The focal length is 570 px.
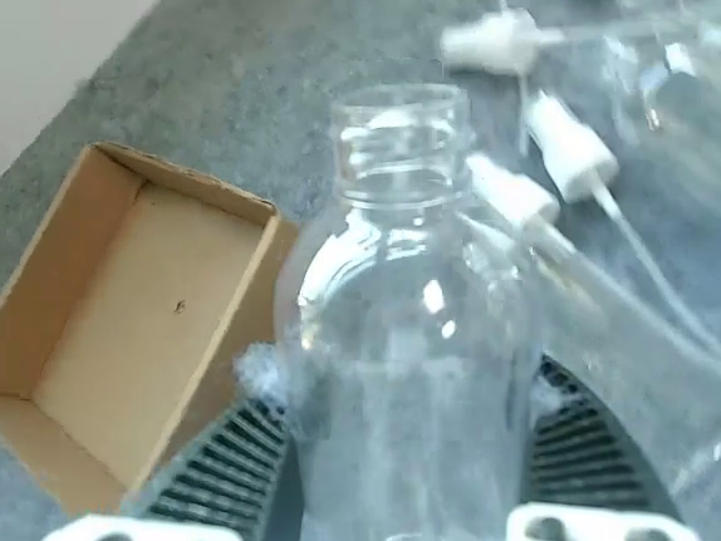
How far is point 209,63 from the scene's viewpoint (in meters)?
0.353

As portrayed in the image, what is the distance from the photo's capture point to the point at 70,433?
305mm

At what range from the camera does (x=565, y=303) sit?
0.714ft

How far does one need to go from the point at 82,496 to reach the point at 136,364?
0.230ft

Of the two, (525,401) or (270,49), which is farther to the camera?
(270,49)

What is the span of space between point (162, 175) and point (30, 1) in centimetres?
16.7

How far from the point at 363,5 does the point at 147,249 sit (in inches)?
7.08

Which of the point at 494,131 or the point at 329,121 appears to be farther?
the point at 329,121

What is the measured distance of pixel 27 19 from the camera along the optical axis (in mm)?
368

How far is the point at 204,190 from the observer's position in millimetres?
286

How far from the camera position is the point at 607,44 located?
240 mm

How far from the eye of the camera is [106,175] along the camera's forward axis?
32.3 centimetres

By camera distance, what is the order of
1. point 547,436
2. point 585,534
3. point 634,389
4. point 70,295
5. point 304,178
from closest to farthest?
point 585,534, point 547,436, point 634,389, point 304,178, point 70,295

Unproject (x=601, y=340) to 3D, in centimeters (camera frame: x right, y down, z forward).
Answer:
(8.8, 2.6, 20.8)

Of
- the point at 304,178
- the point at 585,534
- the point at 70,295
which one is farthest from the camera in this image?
the point at 70,295

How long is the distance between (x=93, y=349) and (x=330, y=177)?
6.54 inches

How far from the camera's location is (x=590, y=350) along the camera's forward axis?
0.684 feet

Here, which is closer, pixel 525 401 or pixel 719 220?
pixel 525 401

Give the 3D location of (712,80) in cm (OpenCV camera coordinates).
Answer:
(13.4, -7.2, 21.7)

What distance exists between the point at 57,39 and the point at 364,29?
0.736 ft

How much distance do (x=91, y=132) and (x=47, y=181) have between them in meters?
0.046

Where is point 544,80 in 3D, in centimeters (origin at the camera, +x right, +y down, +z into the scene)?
(8.0, -8.2, 24.9)

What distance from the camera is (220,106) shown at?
337 mm
